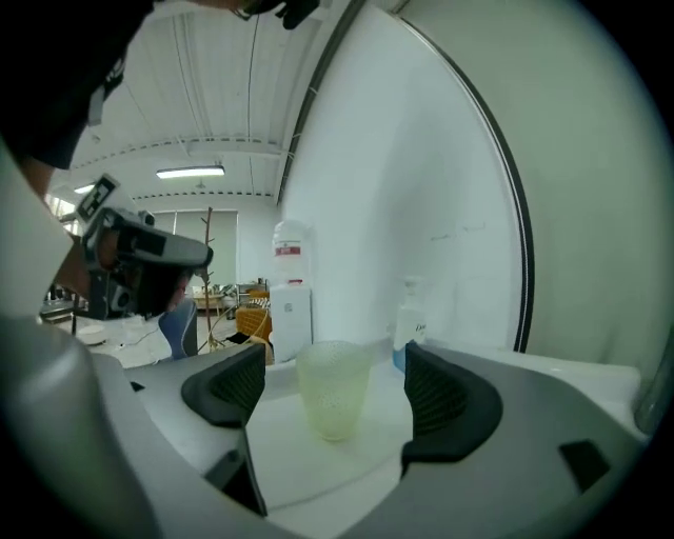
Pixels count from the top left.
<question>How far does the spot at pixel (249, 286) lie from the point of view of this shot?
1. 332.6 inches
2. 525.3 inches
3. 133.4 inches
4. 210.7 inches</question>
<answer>3. 133.4 inches</answer>
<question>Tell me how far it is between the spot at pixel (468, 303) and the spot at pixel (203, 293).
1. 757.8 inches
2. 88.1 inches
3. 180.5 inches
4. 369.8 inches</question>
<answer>3. 180.5 inches</answer>
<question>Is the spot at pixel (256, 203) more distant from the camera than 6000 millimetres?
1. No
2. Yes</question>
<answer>1. No</answer>
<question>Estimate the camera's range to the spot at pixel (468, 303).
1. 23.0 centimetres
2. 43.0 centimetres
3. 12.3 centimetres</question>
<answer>1. 23.0 centimetres</answer>
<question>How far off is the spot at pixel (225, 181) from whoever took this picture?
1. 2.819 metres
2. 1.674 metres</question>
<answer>1. 2.819 metres</answer>
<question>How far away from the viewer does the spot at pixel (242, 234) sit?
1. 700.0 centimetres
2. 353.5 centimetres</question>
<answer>2. 353.5 centimetres</answer>
